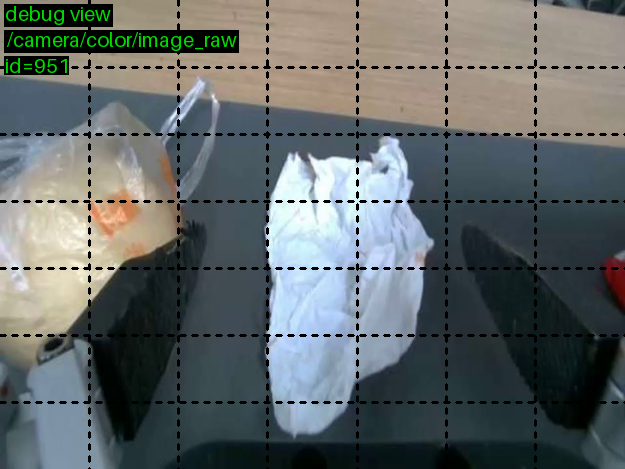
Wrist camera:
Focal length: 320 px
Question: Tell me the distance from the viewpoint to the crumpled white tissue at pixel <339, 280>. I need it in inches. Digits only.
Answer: 6.0

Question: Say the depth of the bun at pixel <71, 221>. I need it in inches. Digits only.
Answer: 4.4

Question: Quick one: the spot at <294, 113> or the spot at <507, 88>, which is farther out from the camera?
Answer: spot at <507, 88>

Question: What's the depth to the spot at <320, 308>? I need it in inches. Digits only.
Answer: 5.8

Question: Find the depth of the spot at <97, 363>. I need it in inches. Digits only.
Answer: 2.8

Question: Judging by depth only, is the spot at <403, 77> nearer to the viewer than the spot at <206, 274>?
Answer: No.

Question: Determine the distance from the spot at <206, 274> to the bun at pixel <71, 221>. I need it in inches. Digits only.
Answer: 2.6

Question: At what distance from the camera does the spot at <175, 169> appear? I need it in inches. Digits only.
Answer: 8.0

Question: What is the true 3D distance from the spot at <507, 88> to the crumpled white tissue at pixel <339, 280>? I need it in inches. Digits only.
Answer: 10.9

